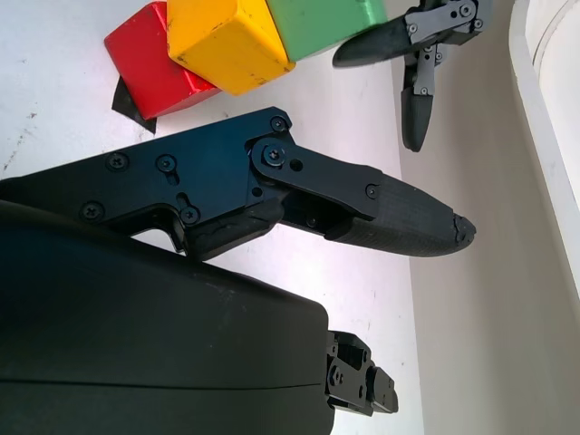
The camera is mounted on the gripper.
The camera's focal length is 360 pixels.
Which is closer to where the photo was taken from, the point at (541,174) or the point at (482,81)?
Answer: the point at (541,174)
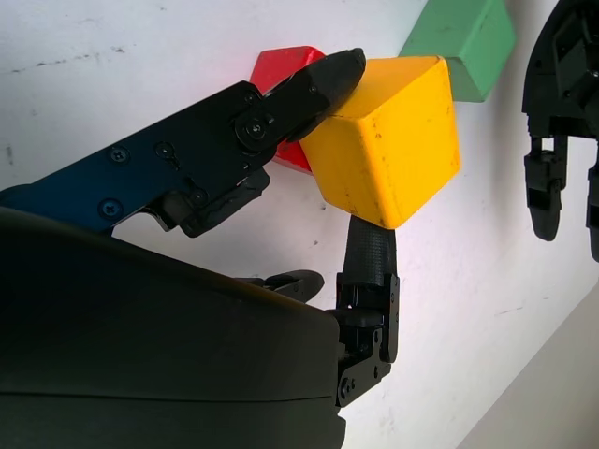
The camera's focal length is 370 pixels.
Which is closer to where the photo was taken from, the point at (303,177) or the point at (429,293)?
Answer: the point at (303,177)
